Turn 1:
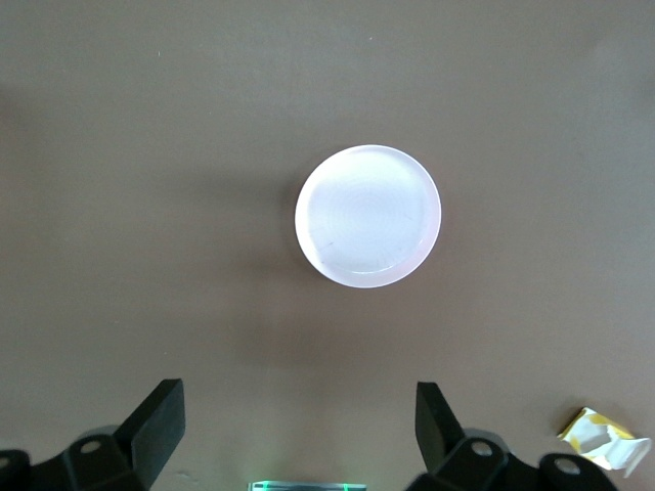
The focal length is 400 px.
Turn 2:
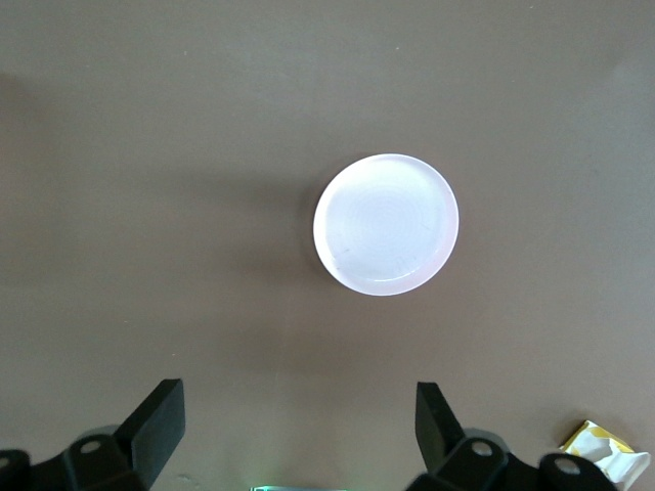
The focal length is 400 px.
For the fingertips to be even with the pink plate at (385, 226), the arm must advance 35.4 centimetres.
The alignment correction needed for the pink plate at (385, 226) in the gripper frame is 8.5 centimetres right and 4.5 centimetres up.
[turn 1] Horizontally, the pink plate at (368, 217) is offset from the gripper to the right.
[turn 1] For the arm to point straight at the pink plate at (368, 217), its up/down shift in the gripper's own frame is 5.7 centimetres up.
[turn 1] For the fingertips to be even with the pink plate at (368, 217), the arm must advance 35.5 centimetres.
